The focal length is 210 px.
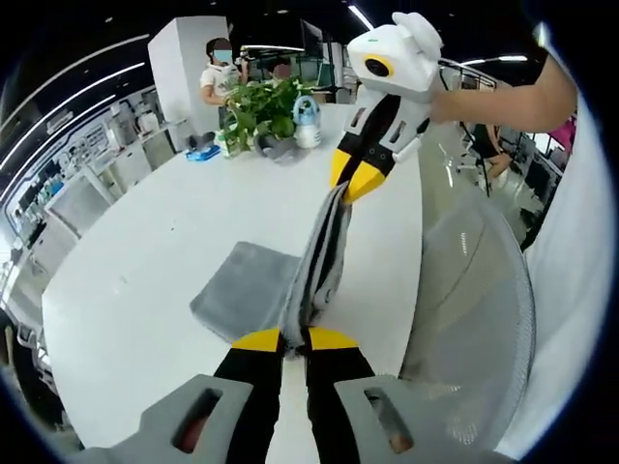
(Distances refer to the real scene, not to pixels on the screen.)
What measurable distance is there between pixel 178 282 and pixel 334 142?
0.755 m

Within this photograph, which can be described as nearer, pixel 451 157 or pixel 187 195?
pixel 187 195

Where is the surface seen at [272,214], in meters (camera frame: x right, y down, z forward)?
(-0.074, -0.050, 0.483)

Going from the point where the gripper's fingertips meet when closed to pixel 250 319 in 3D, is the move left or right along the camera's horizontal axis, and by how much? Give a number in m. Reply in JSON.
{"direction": "left", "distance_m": 0.080}

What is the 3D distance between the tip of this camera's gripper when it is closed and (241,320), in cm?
21.6

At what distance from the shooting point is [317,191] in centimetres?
53.3

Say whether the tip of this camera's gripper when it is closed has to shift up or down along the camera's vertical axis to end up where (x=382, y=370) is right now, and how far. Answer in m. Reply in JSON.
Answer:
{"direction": "down", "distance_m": 0.142}

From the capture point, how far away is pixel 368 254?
0.376 meters

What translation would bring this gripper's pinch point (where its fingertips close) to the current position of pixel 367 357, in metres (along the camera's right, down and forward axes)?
(0.094, 0.125, 0.122)

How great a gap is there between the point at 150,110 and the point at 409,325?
7047 mm

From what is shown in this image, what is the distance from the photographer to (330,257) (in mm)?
137

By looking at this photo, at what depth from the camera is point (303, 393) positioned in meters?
0.216

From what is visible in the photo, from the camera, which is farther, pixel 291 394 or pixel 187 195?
pixel 187 195

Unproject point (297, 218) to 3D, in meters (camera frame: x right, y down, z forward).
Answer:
(-0.014, -0.037, 0.463)

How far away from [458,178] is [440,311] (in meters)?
2.607

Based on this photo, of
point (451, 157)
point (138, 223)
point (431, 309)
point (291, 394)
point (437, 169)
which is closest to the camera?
point (291, 394)

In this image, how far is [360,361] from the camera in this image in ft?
0.235

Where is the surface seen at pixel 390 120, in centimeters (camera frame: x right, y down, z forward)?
(9.1, -12.1, 17.7)

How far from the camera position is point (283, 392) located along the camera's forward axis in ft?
0.713

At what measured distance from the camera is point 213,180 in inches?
25.42

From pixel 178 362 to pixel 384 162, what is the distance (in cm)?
40.2

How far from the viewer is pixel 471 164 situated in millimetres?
2130

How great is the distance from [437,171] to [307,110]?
223.0 centimetres

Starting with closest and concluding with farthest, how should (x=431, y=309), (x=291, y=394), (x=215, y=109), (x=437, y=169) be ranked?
(x=291, y=394) → (x=431, y=309) → (x=437, y=169) → (x=215, y=109)

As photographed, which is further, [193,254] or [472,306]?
[193,254]

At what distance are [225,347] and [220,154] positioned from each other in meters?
0.816

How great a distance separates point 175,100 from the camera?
2306 millimetres
